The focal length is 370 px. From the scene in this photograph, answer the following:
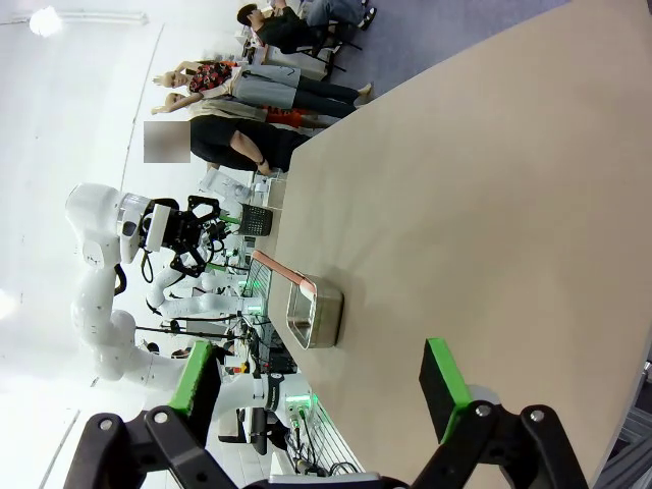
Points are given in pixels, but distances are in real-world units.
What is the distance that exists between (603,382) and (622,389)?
18 millimetres

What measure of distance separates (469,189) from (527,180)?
8.4 cm

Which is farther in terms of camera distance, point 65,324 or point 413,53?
point 65,324

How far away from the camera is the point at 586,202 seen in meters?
0.237

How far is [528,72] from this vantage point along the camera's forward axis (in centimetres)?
29.8

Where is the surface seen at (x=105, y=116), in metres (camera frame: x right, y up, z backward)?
(-2.731, 1.664, -3.782)

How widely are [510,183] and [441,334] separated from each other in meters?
0.178

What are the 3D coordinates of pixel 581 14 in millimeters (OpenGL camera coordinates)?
(229, 214, -226)

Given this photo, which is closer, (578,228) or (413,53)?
(578,228)

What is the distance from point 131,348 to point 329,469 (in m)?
0.643

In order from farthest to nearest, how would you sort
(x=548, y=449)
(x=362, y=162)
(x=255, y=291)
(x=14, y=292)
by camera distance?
(x=14, y=292), (x=255, y=291), (x=362, y=162), (x=548, y=449)

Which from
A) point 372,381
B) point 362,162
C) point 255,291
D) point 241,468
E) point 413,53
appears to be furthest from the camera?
point 241,468

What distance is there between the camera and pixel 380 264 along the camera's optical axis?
1.813 feet

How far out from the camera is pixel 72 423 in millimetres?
2860

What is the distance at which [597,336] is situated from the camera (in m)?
0.213

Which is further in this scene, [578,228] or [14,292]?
[14,292]

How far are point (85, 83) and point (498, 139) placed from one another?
499.5 cm

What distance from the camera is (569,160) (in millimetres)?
253

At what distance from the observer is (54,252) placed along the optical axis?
12.249 ft

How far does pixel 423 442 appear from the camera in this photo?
15.00 inches

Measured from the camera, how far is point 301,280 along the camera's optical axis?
69.2cm

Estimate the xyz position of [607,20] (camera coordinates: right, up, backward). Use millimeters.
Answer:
(236, 194, -199)

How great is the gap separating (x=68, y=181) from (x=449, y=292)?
4.775 metres
